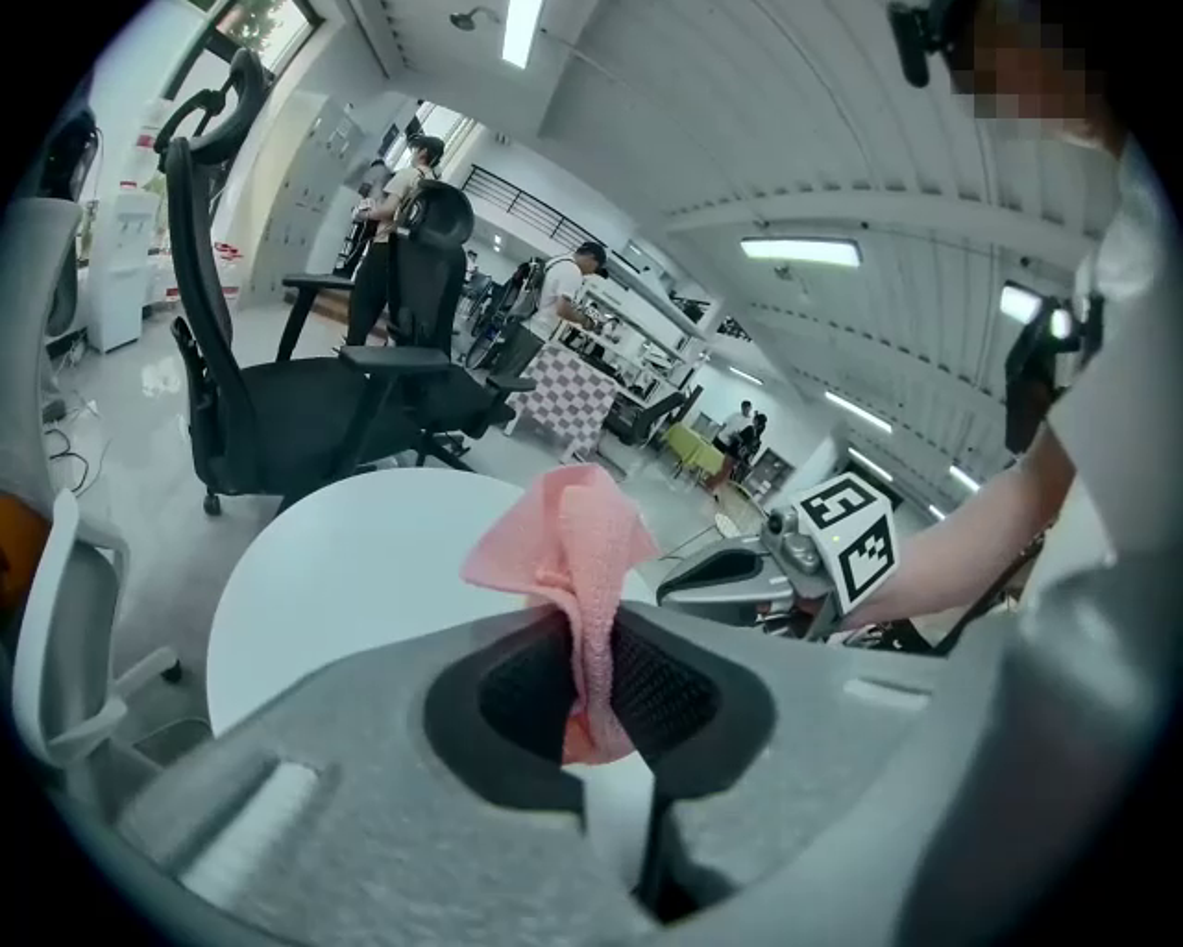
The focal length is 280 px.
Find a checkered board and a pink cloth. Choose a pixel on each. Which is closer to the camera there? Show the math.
Checkered board: pixel (573, 396), depth ≈ 189.5 cm
Pink cloth: pixel (577, 557), depth ≈ 9.4 cm
Comparison: 9.4 < 189.5
Closer: pink cloth
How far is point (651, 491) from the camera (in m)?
2.85
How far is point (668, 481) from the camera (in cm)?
340.1
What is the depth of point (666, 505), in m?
2.76
